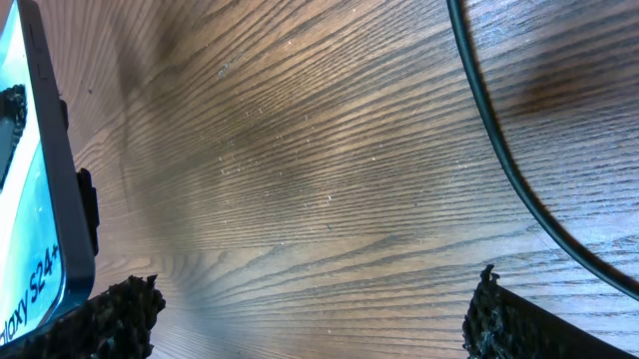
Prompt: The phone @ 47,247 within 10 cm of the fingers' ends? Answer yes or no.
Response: Yes.

